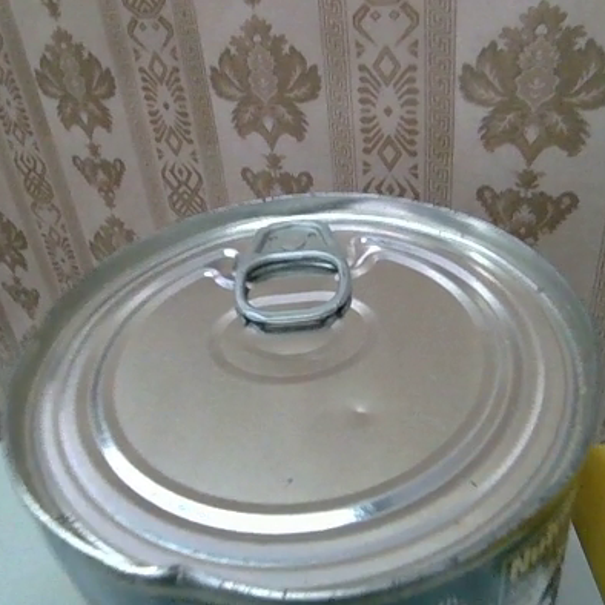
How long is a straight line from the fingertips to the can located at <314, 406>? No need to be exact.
2cm
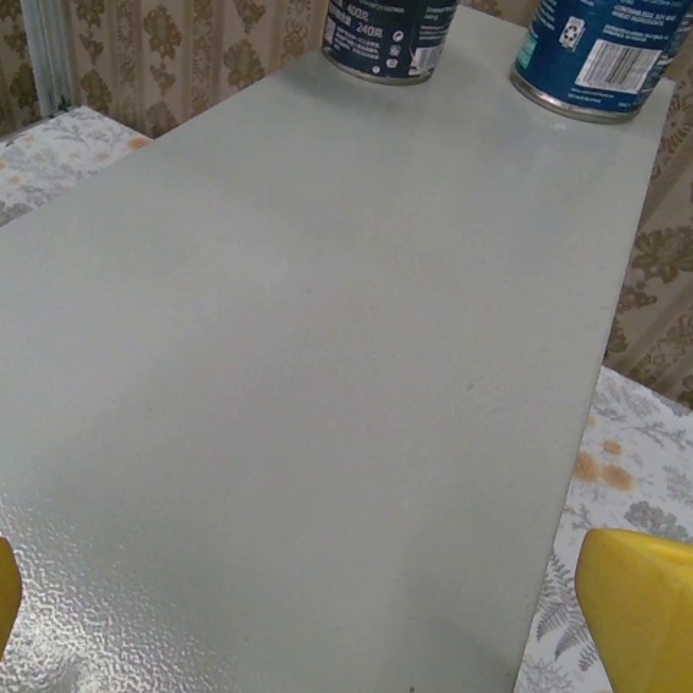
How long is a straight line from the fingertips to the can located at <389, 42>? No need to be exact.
31cm
